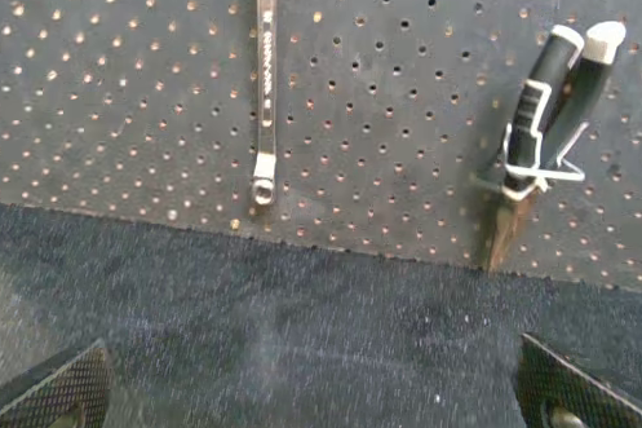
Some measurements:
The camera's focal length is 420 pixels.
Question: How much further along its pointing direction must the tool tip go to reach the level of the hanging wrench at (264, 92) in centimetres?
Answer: Close to 19.1 cm.

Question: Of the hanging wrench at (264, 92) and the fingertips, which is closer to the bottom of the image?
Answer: The fingertips are closer to the bottom edge than the hanging wrench at (264, 92).

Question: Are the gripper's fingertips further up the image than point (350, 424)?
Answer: Yes.

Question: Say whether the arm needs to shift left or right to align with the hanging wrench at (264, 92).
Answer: Looks like left.

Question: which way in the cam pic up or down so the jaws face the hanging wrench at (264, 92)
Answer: It's up.

